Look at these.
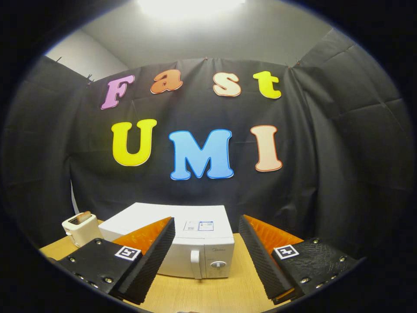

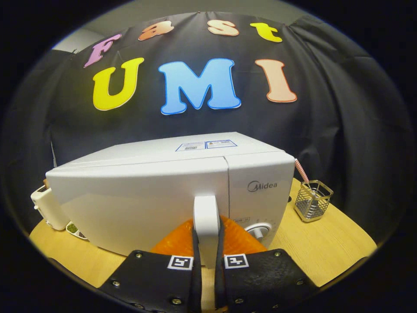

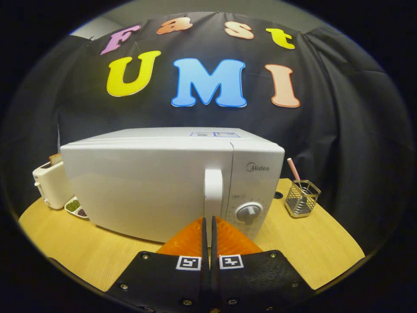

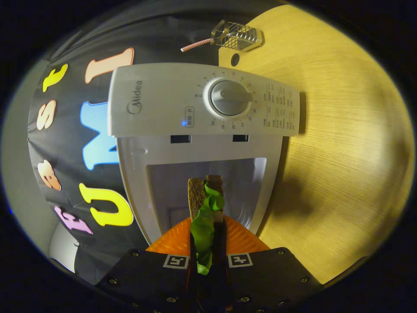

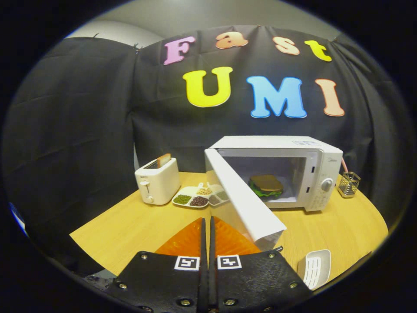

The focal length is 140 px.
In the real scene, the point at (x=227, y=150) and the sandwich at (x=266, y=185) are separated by 207 mm, point to point.
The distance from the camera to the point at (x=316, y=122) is 639 mm.
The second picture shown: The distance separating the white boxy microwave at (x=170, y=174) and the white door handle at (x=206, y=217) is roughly 54 mm.
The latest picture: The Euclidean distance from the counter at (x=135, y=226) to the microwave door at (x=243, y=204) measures 408 mm.
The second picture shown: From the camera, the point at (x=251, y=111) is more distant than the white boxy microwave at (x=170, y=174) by 435 mm.
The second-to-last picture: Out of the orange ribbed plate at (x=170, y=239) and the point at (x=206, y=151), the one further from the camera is the point at (x=206, y=151).
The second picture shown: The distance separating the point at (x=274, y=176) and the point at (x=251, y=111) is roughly 505 mm.
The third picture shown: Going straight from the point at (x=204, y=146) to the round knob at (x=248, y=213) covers 130 mm.
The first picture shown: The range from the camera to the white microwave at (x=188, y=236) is 304 mm.
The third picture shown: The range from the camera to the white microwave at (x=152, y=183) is 179 mm.
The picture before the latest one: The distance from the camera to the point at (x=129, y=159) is 144 mm.
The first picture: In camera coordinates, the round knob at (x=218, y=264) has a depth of 276 mm.
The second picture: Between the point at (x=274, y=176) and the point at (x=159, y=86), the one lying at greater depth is the point at (x=159, y=86).
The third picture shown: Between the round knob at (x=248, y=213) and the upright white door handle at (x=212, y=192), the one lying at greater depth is the round knob.
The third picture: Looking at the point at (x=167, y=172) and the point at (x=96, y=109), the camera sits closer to the point at (x=167, y=172).
